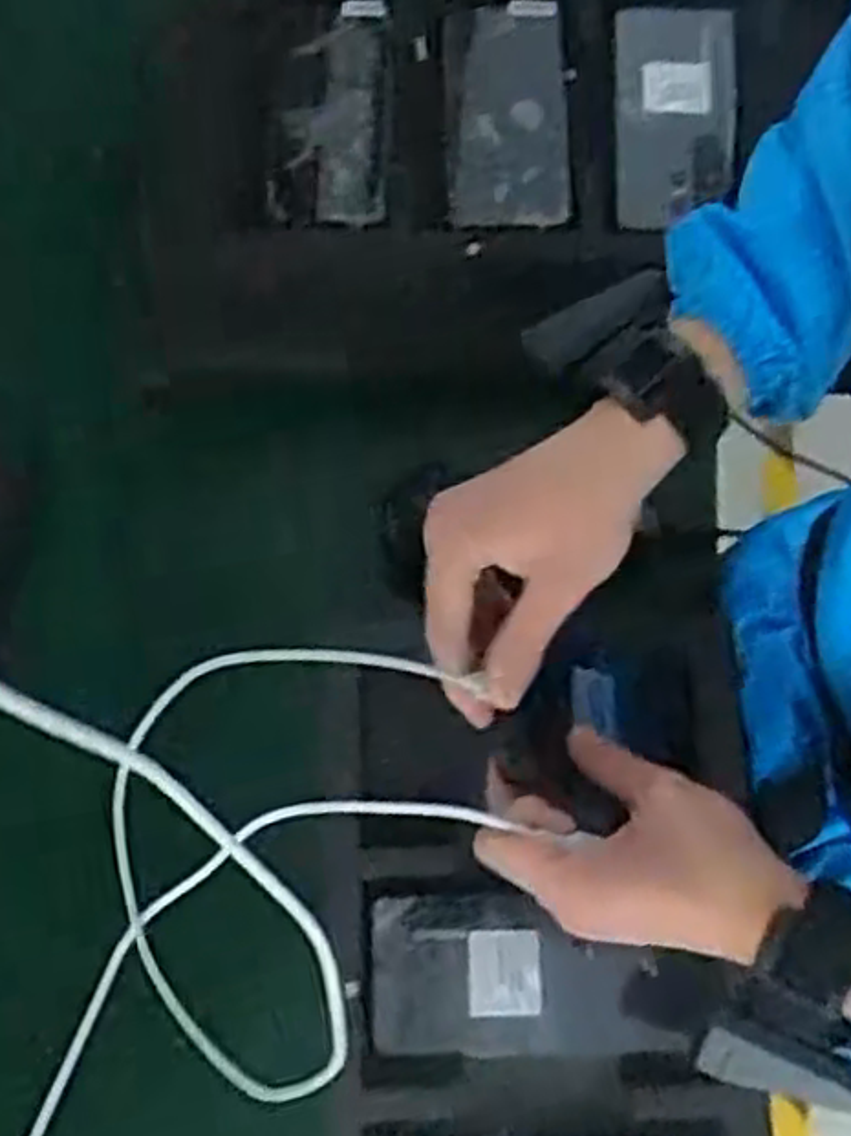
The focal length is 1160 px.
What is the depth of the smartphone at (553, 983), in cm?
59.7
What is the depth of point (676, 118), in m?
0.704
